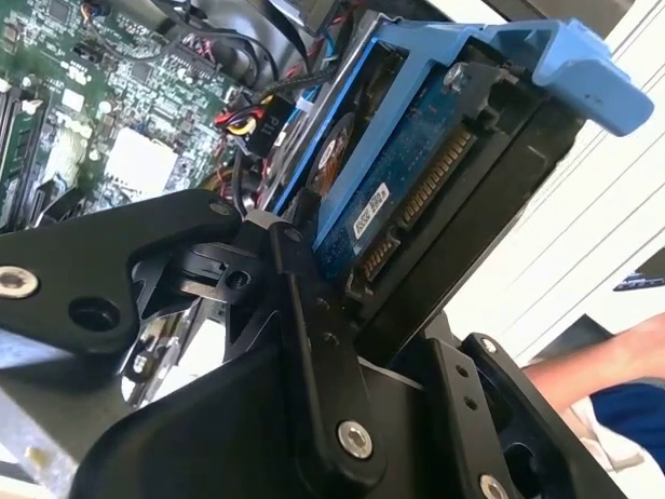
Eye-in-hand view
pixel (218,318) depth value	0.235 m
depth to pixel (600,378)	0.593 m
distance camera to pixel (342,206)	0.127 m
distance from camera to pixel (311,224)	0.135 m
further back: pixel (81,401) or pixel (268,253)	pixel (268,253)
